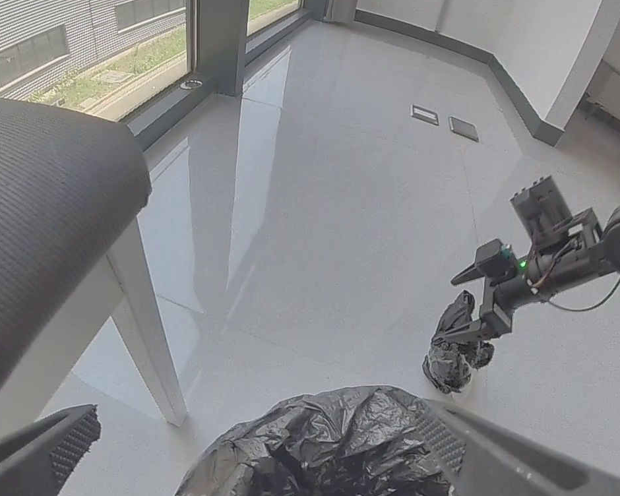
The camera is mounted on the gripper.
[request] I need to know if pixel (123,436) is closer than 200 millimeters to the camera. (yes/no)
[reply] No.
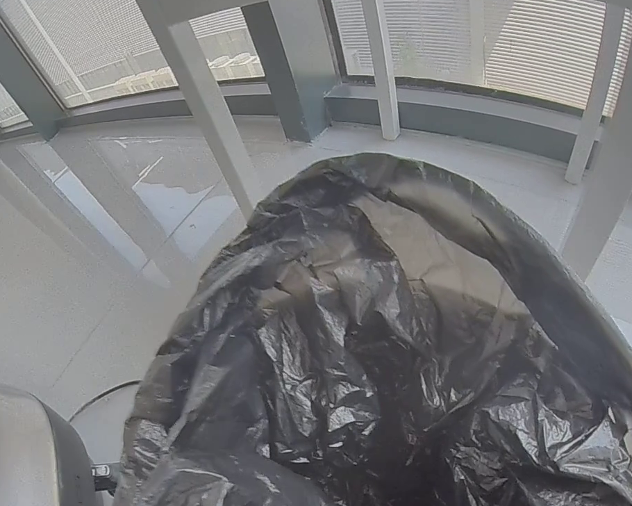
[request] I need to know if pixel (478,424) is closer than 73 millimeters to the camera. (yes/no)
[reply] No.
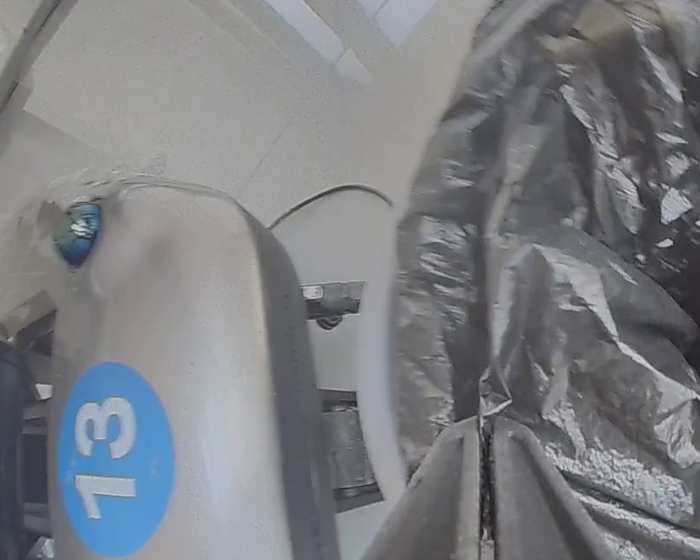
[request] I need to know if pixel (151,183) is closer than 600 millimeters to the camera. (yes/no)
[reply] Yes.
